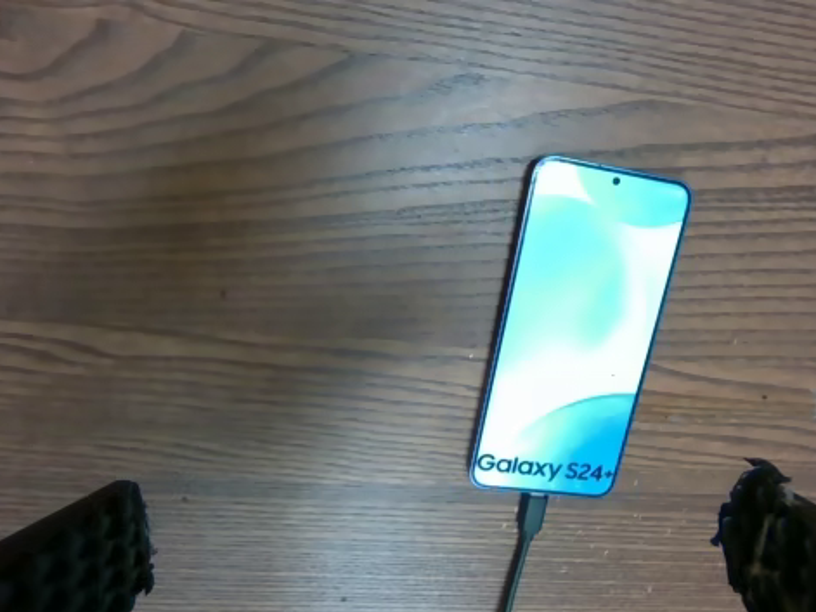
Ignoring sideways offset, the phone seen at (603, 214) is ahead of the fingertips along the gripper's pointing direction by 17.0 cm.
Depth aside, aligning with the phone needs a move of 8.0 cm right and 0.3 cm up.
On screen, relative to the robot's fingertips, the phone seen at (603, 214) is higher.
